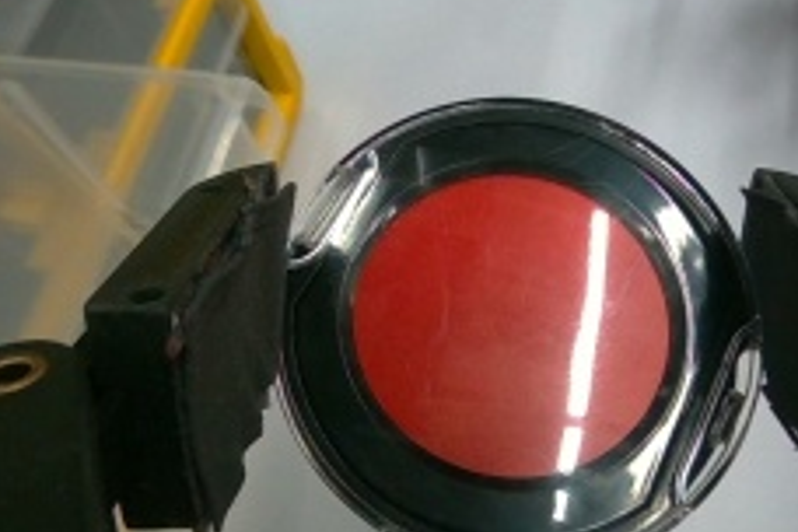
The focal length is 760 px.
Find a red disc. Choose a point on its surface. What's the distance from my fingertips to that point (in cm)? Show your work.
Where the fingertips would meet: pixel (505, 247), depth ≈ 11.4 cm
Red disc: pixel (509, 302), depth ≈ 8.7 cm
Ahead = object depth - fingertip depth = 8.7 - 11.4 = -2.7 cm
Right of the fingertips ≈ -0.2 cm
Down from the fingertips ≈ 0.5 cm
Distance = √(ahead² + right² + down²) = √((-2.7)² + (-0.2)² + 0.5²) = 2.8 cm
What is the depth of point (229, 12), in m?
0.34
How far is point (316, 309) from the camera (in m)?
0.09
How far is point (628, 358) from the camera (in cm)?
8.4
